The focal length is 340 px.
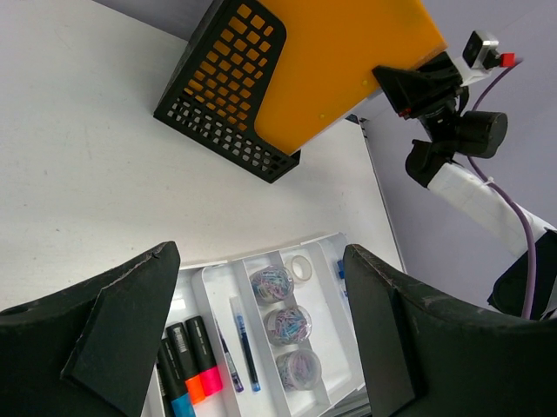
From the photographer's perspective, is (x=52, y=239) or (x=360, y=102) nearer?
(x=52, y=239)

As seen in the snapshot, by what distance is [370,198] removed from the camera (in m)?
0.90

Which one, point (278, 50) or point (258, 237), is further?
point (258, 237)

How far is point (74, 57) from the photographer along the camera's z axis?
534mm

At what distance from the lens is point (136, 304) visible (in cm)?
10.6

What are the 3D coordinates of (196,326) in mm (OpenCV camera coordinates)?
(-106, 161, 478)

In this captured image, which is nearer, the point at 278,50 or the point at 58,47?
the point at 278,50

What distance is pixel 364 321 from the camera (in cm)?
11.5

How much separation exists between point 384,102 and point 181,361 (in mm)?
896

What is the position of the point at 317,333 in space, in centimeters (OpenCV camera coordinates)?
(8.2, 22.0, 61.8)

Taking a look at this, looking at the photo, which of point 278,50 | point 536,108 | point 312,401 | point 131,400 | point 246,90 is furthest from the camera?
point 536,108

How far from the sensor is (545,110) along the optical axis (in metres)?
0.73

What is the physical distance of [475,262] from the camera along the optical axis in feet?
2.65

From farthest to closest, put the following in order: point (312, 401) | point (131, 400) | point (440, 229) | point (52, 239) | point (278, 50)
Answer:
1. point (440, 229)
2. point (312, 401)
3. point (278, 50)
4. point (52, 239)
5. point (131, 400)

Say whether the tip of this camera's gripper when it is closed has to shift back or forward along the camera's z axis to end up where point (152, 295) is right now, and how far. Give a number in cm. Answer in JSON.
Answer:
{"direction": "back", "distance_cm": 3.0}

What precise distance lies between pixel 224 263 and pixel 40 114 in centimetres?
33.5

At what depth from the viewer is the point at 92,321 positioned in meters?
0.08

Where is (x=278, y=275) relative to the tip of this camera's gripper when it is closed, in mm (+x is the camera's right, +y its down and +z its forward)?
(17, 86, 402)

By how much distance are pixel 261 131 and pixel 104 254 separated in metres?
0.32

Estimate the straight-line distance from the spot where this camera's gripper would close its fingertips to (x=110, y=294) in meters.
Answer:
0.07

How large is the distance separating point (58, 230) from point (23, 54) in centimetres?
27.3

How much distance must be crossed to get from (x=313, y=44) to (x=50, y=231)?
1.373 feet

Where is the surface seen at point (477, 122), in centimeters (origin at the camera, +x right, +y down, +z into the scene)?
(31.0, -13.5, 51.1)

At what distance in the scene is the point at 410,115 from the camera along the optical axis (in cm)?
52.9

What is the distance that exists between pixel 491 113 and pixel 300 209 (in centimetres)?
37.2

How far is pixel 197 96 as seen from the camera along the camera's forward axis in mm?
541

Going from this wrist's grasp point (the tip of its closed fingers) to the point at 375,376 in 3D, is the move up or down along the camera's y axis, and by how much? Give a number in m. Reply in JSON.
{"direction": "down", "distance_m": 0.034}
